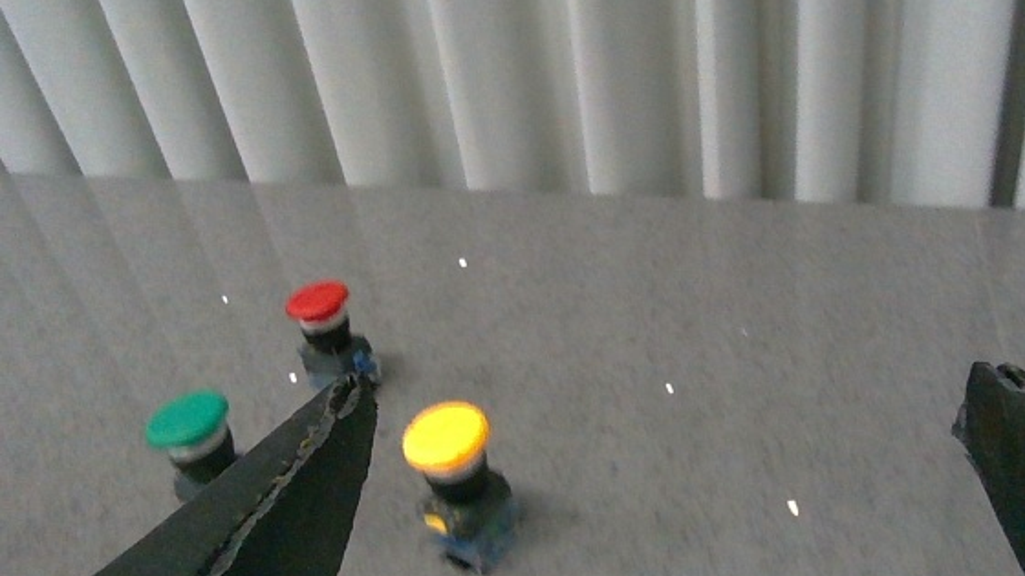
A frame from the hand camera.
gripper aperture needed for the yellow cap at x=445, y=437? 34 millimeters
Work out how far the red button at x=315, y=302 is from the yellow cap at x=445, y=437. 167 millimeters
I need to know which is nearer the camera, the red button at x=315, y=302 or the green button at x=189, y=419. the green button
